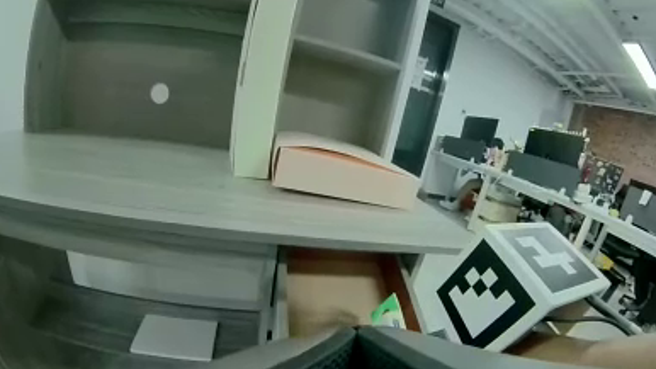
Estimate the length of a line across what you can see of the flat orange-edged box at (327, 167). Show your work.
True span ≈ 24.6 cm
Opposite edges: (271, 158), (419, 184)
Span in the image = √((419 − 271)² + (184 − 158)²) = 150 px
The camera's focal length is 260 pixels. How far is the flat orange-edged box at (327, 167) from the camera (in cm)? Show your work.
Distance from the camera = focal length × true span / span in the image = 260 × 24.6 / 150 = 42.6 cm
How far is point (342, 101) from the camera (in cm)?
65.5
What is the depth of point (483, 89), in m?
3.469
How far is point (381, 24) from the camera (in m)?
0.594
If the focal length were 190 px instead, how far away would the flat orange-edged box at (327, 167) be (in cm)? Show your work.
Distance from the camera = focal length × true span / span in the image = 190 × 24.6 / 150 = 31.2 cm
